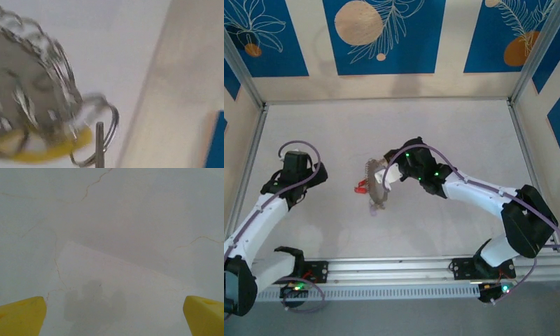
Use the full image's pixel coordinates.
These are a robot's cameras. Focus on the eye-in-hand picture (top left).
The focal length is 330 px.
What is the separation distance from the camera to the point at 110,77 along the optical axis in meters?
0.454

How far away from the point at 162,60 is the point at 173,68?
0.026 metres

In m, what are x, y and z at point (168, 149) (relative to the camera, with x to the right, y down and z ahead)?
(0.095, 0.110, 0.543)

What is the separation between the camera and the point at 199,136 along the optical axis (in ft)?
1.757

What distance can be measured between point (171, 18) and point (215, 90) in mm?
173

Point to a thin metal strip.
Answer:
(99, 161)

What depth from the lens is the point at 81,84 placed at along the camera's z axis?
0.389 meters

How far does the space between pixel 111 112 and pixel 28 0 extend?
0.232m

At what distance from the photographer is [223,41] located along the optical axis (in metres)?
0.593

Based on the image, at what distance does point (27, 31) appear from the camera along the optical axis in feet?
0.956

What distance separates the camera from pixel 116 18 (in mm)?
441

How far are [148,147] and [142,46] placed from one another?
17.1 cm

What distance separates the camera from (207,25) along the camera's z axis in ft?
2.024

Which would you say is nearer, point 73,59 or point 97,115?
point 73,59

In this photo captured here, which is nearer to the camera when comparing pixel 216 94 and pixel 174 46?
pixel 216 94

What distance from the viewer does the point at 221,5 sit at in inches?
24.63

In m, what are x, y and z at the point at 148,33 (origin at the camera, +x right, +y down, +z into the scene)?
(0.061, -0.083, 0.554)

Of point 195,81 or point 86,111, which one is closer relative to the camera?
point 86,111
